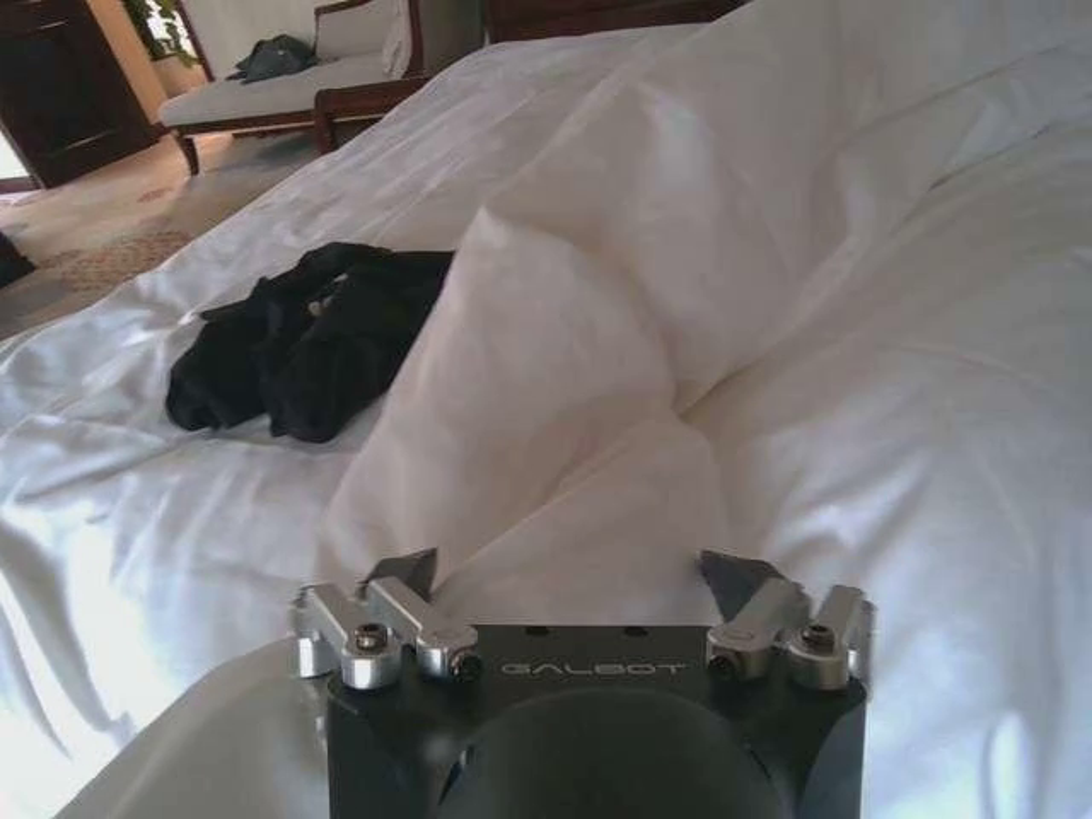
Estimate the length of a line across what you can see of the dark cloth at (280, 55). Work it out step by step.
True span ~ 44.8 cm
Edges: (235, 65), (312, 48)
Span in pixels = sqrt((312 - 235)**2 + (65 - 48)**2) = 79 px
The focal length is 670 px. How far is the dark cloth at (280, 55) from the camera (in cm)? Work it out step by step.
Depth = focal length * true span / span in pixels = 670 * 44.8 / 79 = 379.9 cm
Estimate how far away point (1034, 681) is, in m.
0.284
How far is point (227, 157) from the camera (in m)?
3.904
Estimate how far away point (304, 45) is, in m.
3.712
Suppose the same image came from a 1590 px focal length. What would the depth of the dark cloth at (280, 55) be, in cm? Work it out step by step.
Depth = focal length * true span / span in pixels = 1590 * 44.8 / 79 = 901.7 cm
